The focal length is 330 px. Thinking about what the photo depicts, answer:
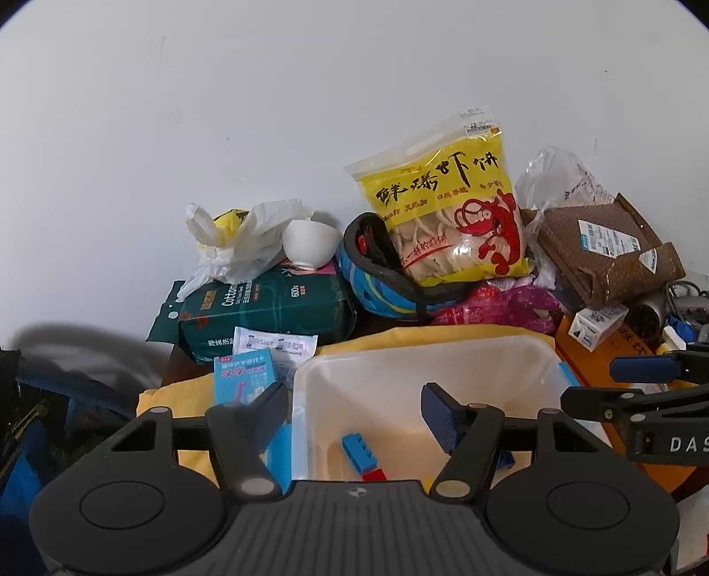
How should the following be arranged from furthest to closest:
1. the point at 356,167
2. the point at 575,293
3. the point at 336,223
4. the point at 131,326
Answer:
1. the point at 131,326
2. the point at 336,223
3. the point at 356,167
4. the point at 575,293

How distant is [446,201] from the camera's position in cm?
48.6

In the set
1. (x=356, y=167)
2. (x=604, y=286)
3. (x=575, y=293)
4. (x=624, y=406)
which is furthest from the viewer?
(x=356, y=167)

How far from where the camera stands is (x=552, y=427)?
0.078 m

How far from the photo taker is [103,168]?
448mm

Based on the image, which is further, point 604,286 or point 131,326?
point 131,326

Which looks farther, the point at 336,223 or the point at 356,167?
the point at 336,223

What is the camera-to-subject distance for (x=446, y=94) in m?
0.472

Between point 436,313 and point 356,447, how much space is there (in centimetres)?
26.8

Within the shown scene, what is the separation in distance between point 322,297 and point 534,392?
0.322 metres

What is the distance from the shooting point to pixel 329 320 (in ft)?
1.631

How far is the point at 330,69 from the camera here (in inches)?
17.00

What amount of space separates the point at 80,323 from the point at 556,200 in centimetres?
111.8

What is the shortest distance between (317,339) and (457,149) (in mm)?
391

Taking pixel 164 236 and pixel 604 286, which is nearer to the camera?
pixel 604 286

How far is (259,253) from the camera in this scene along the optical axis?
513 mm

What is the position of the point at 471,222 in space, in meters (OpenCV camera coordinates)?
(0.181, -0.141, 0.471)

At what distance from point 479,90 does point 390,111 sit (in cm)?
17.8

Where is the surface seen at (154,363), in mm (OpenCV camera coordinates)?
(-523, 130, 753)

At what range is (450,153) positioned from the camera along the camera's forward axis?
0.497 metres

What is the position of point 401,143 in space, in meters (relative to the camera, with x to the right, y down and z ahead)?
(0.083, -0.291, 0.505)

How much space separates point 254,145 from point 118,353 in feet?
2.112

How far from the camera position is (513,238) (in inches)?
18.12
